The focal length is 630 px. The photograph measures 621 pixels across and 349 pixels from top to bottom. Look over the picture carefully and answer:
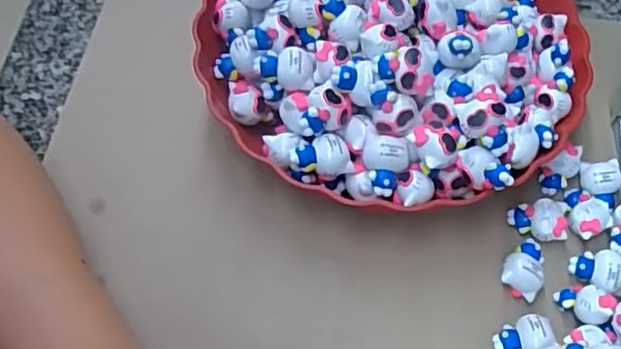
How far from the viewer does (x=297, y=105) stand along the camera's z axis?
36.6 cm

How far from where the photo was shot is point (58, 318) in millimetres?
300

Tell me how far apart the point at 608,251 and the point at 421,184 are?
4.76 inches

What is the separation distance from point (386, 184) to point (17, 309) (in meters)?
0.180

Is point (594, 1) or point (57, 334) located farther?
point (594, 1)

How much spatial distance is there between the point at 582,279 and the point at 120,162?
286 millimetres

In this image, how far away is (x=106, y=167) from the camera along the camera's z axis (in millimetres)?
405

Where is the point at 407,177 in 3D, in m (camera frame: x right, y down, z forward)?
(0.055, 0.001, 0.343)

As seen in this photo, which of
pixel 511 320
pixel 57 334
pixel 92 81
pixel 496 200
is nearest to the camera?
pixel 57 334

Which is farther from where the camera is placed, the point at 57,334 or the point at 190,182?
the point at 190,182

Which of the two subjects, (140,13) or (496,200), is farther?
(140,13)

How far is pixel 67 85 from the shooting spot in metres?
0.440

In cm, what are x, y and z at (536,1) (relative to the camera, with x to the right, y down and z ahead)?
(16.1, -12.3, 42.8)

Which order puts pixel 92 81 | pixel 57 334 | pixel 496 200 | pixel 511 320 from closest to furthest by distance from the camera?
pixel 57 334 → pixel 511 320 → pixel 496 200 → pixel 92 81

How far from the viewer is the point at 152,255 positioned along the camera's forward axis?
1.254 ft

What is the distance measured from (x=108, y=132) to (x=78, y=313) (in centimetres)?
14.5

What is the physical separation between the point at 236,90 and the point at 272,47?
0.037 meters

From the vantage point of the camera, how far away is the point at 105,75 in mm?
444

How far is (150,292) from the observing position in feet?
1.212

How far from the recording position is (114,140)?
41.4 cm

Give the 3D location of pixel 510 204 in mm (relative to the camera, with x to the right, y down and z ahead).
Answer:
(124, 18, 374)

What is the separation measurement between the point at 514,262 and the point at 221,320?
0.548 ft

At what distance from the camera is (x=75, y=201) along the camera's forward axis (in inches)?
15.53
